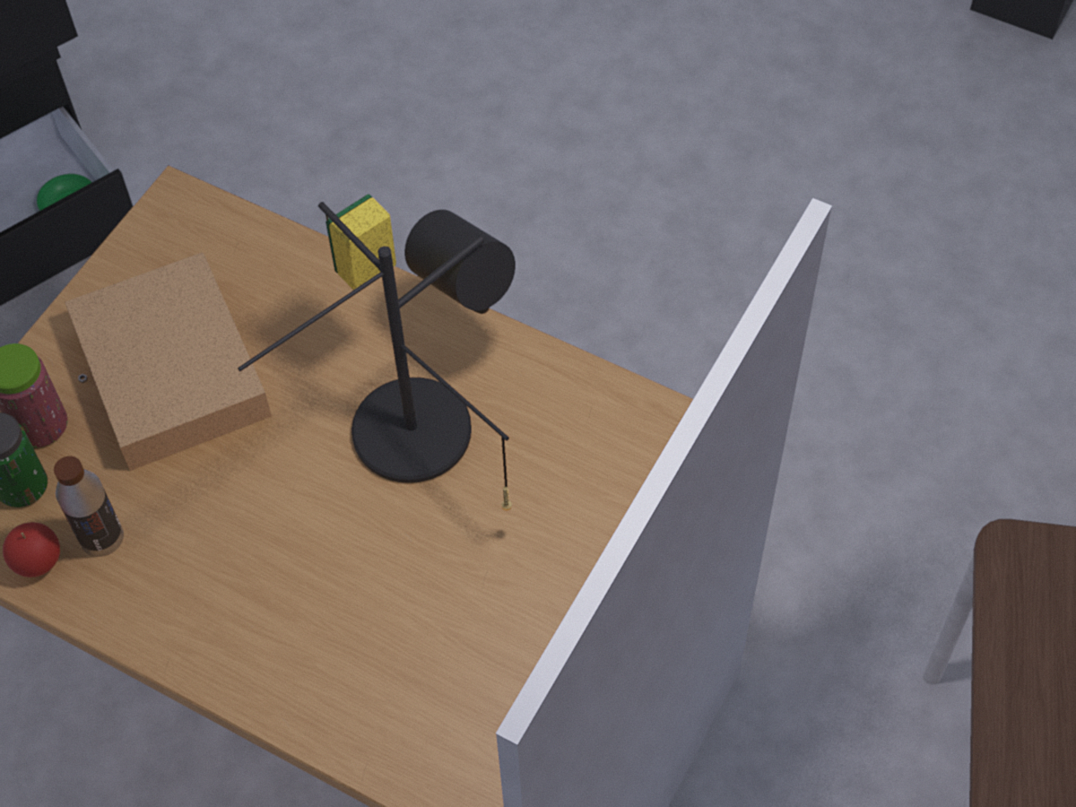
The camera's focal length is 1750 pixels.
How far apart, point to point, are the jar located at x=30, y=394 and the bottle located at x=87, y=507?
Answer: 0.17 m
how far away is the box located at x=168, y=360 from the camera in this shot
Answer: 2.07 m
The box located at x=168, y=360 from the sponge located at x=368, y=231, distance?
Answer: 0.36 m
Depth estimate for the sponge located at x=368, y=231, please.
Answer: 1.86 m
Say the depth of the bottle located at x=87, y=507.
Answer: 1.91 m
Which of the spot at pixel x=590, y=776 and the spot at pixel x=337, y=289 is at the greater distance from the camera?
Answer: the spot at pixel x=337, y=289
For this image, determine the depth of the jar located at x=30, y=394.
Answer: 1.99 m
